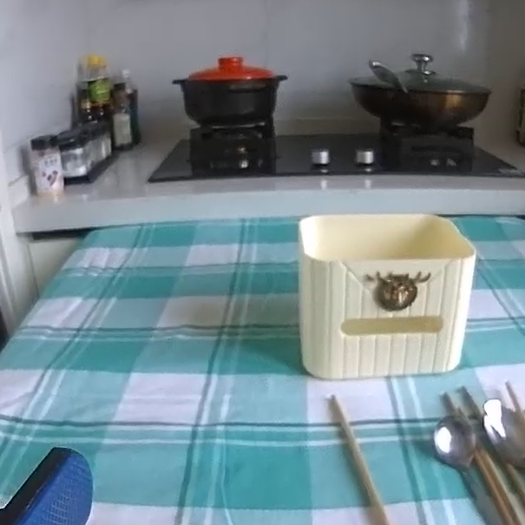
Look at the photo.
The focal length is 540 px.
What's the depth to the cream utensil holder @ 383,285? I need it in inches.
18.5 in
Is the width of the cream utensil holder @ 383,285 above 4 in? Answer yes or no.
yes
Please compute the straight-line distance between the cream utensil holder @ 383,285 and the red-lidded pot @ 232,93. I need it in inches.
28.9 in
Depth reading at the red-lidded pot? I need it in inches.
40.8 in
